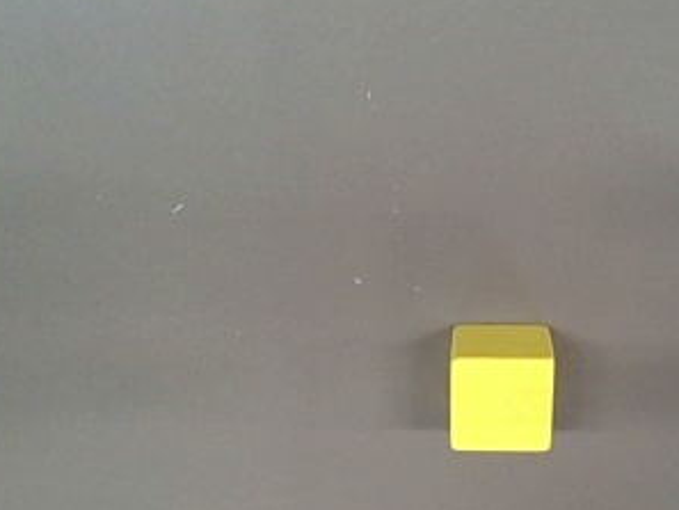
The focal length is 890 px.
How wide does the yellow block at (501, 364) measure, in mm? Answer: 47 mm
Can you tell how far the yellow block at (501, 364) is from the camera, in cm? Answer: 41.6 cm
